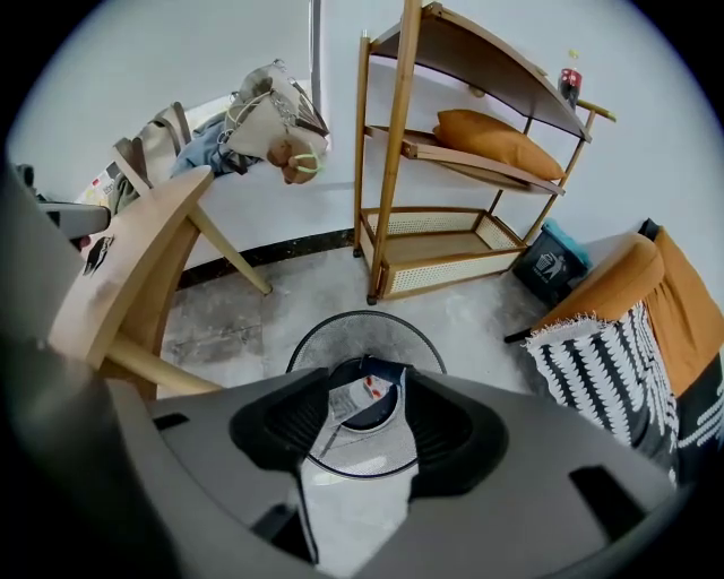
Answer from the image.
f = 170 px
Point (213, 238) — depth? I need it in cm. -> about 32.0 cm
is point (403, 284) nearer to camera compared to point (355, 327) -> no
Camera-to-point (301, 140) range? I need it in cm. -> about 28.8 cm
